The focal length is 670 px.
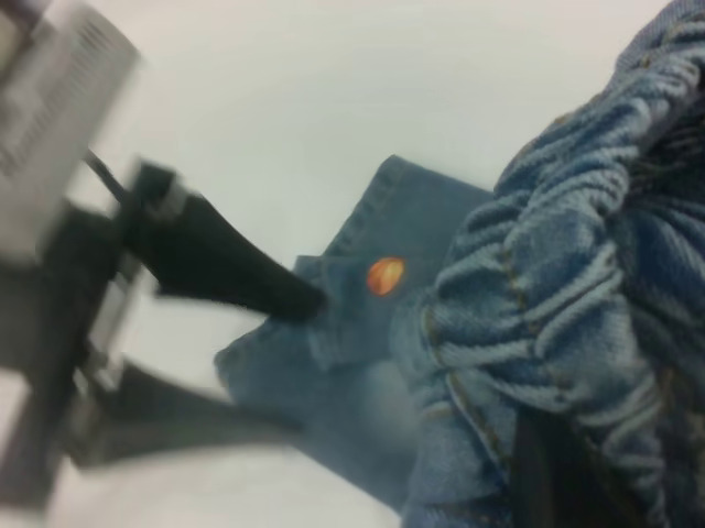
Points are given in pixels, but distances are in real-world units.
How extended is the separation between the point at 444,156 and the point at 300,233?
11.0 cm

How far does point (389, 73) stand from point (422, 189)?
0.104m

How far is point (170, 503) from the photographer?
0.432 meters

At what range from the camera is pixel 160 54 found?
2.064 feet

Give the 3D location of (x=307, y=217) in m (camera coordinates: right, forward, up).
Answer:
(-0.026, 0.448, 0.035)

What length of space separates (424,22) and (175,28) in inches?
11.24

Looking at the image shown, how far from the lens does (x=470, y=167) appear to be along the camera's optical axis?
0.386m

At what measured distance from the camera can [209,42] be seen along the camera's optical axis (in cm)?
58.8

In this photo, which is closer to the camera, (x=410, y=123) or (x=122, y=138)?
(x=410, y=123)

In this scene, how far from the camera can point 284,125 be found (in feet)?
1.618

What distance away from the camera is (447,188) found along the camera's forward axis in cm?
38.1

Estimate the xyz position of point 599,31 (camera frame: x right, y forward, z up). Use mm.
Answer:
(138, 368, 130)

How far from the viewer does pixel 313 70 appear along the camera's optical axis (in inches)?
19.44

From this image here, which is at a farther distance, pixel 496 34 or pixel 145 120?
pixel 145 120

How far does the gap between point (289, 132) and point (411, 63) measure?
0.103 meters

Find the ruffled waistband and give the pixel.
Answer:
[573, 253]

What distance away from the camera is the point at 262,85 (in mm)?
524
